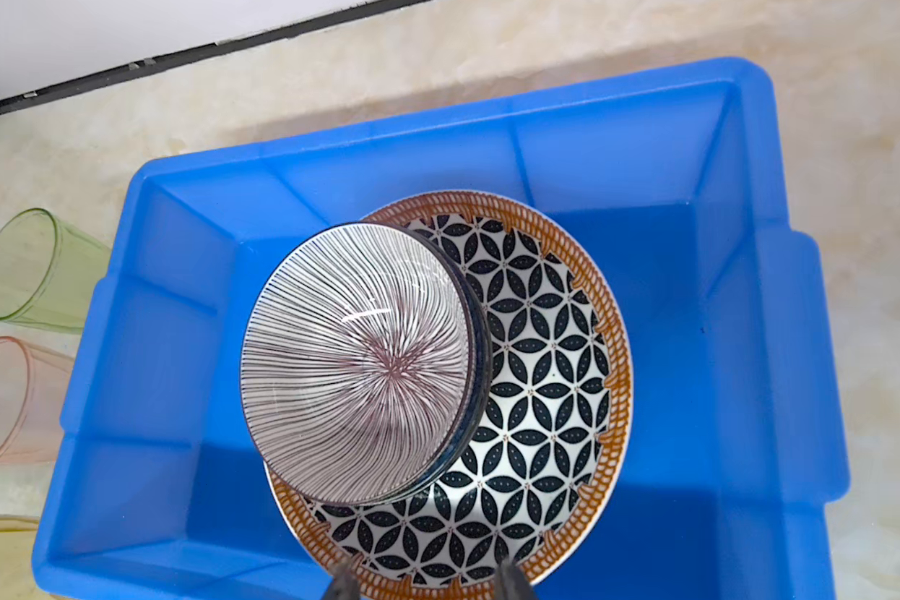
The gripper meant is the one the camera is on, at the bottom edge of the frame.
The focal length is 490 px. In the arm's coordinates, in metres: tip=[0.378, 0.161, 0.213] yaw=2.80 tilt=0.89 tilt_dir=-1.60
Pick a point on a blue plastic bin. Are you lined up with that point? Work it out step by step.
Blue plastic bin: at (691, 598)
Where the gripper would land if it went straight down: (531, 547)
Offset right in the picture ~ 0.067 m
Offset up in the picture ~ -0.023 m
Picture right, in the arm's axes = (cos(yaw), sin(yaw)) = (cos(2.80), sin(2.80)) = (-0.942, 0.335)
Picture up, in the arm's axes = (-sin(yaw), cos(yaw)) = (-0.335, -0.942)
Move = offset right * picture right + offset up * picture up = 0.067 * (-0.942, 0.335) + (-0.023) * (-0.335, -0.942) = (-0.055, 0.044) m
Goal = tip + move = (0.378, 0.161) + (-0.055, 0.044) = (0.323, 0.205) m
Length of the move = sqrt((-0.055)**2 + 0.044**2) = 0.070 m
Lined up (within 0.02 m)? 0.070 >= 0.02, so no
